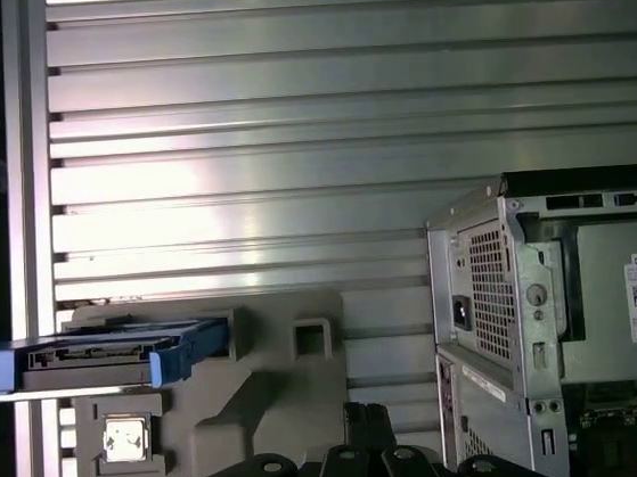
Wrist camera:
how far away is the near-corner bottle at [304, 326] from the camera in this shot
Not in the image.
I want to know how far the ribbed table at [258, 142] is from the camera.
382 millimeters.
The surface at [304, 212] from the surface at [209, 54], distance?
159 millimeters.
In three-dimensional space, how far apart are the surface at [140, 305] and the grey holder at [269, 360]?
114 millimeters.
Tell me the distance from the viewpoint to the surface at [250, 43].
390 millimeters.
